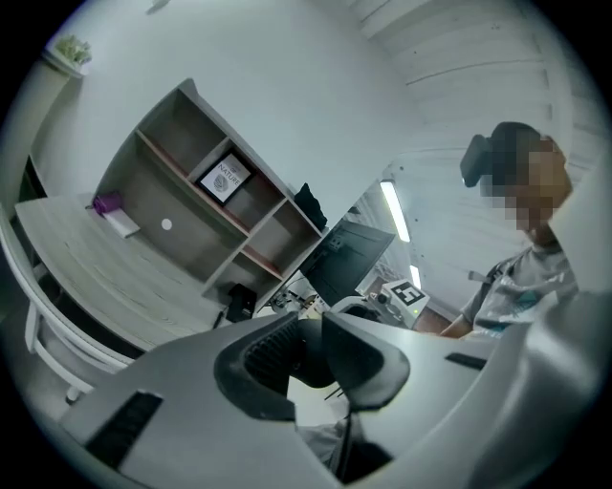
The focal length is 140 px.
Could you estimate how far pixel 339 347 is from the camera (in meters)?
0.078

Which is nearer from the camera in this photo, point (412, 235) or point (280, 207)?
point (280, 207)

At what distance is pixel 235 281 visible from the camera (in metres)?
0.708

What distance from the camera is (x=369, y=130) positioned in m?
0.767

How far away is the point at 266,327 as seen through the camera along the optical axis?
0.077 meters

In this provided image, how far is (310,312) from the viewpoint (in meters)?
2.913

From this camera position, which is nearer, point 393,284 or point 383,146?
point 393,284

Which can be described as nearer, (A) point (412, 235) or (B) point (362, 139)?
(B) point (362, 139)

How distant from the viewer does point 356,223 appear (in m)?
1.326

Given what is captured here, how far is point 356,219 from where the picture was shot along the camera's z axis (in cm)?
335.8

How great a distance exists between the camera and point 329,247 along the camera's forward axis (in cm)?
128.4

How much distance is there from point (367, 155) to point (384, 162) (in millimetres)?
195

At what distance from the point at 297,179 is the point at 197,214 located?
1.651 feet

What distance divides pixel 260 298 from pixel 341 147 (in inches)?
38.09

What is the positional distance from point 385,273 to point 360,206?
275.0 centimetres

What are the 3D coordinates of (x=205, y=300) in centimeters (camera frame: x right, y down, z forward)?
(-45.2, 24.2, 52.7)

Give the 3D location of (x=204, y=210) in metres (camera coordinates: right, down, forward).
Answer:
(-0.460, -0.154, 0.544)

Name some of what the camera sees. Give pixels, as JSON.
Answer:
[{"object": "case", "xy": [309, 337]}]
